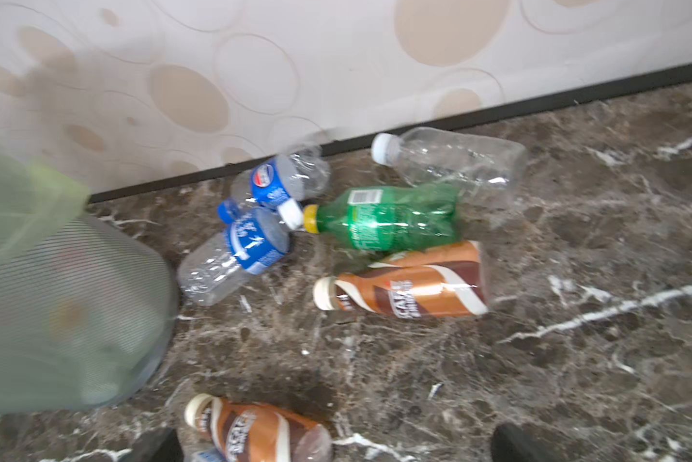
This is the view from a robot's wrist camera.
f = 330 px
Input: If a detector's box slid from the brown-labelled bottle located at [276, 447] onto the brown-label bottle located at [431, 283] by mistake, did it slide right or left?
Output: right
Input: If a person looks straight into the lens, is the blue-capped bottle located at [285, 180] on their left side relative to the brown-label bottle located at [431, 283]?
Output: no
